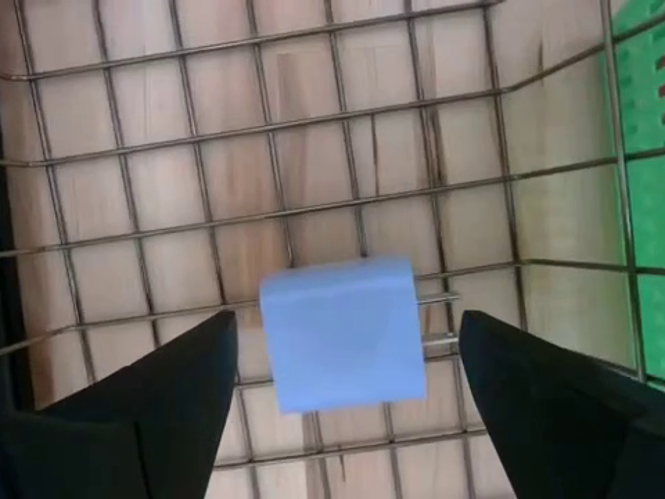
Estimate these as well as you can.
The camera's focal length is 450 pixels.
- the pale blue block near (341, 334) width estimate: 44mm
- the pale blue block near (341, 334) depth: 128mm
